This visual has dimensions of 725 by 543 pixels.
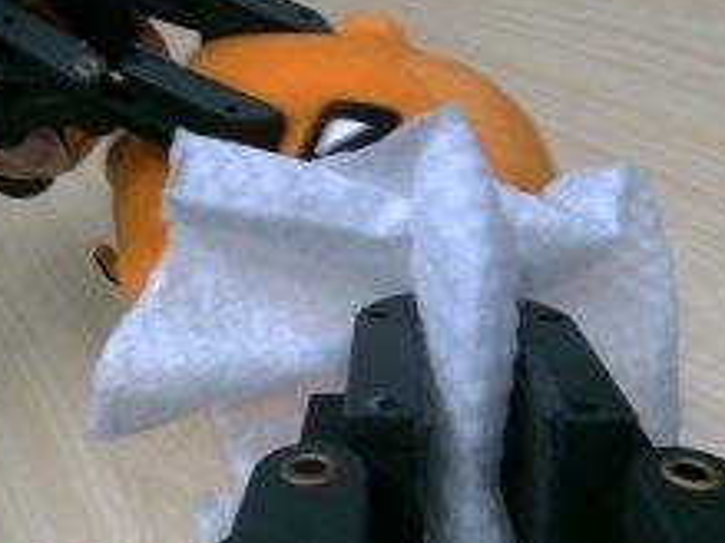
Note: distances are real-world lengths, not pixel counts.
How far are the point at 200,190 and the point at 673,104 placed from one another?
0.268m

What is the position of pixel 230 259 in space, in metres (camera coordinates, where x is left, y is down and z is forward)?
(0.021, -0.002, 0.115)

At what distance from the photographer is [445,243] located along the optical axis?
9.3cm

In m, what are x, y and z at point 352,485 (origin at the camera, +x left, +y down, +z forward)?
(0.001, 0.019, 0.064)

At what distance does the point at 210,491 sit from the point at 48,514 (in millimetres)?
60

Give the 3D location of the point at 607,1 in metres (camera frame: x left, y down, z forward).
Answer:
(-0.132, -0.145, 0.389)

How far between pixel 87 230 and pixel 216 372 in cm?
28.3

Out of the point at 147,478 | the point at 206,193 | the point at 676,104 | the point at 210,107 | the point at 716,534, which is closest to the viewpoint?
the point at 716,534

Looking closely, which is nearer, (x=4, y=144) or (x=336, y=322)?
(x=336, y=322)

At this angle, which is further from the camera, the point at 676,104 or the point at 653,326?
the point at 676,104

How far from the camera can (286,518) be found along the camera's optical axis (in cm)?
6.0

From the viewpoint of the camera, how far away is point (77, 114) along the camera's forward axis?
0.178m

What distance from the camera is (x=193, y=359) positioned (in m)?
0.111

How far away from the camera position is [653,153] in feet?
0.958

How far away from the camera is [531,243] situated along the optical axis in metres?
0.109

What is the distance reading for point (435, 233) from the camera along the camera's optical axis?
0.309 ft

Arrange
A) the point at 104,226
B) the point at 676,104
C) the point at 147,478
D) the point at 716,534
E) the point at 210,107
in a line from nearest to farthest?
the point at 716,534
the point at 210,107
the point at 147,478
the point at 676,104
the point at 104,226

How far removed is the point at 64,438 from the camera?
0.269 metres

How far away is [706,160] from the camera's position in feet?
0.920

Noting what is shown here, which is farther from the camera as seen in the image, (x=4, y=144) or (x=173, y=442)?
(x=173, y=442)

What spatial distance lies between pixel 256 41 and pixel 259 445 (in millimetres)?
114

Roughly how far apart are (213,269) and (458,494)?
0.054 m

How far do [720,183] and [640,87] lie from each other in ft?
0.248
